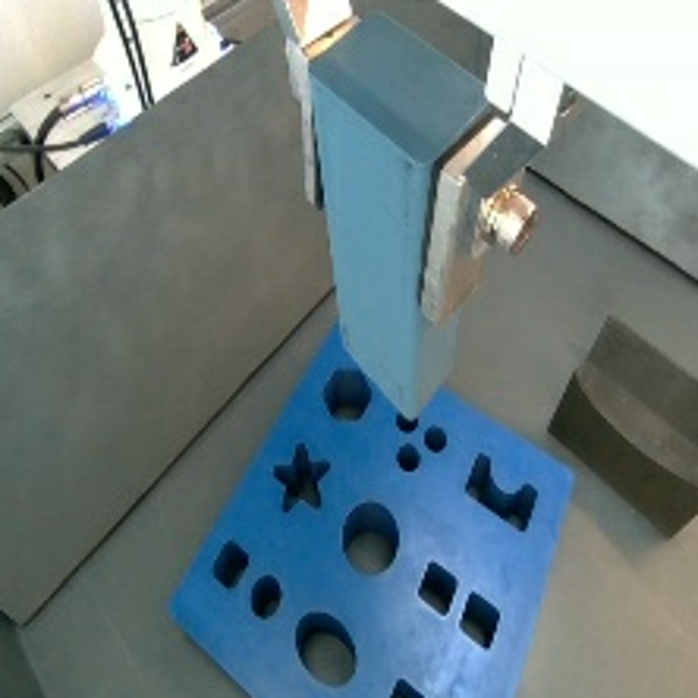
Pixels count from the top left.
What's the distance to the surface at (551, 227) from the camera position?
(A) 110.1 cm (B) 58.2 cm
B
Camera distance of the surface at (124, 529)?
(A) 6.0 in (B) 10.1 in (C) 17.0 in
C
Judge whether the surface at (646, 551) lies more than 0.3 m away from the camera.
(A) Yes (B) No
A
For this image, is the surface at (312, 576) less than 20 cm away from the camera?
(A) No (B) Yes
A
